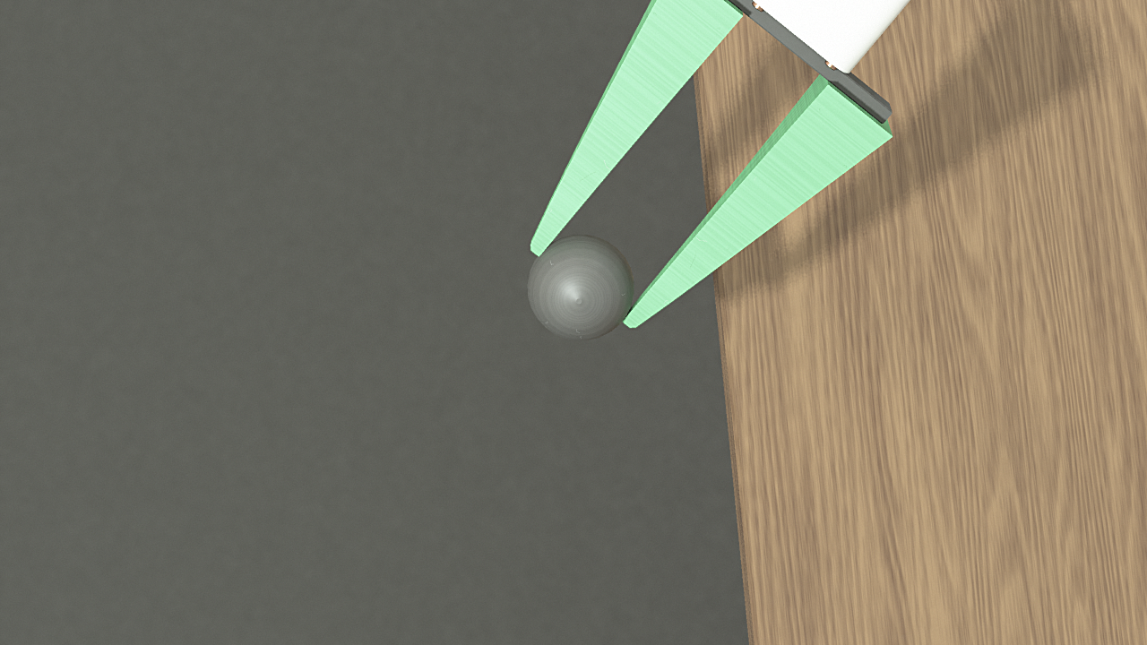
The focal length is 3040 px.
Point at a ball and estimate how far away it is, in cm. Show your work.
Position in the image: (581, 288)
Edge pixels: (528, 288), (633, 288)
Apparent size = 633 − 528 = 105 px
True size ≈ 3.9 cm
Distance = focal length × true size ÷ apparent size = 3040 × 3.9 ÷ 105 = 112.9 cm
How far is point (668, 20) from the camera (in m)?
1.092
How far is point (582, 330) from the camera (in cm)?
112.1
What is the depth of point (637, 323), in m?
1.132
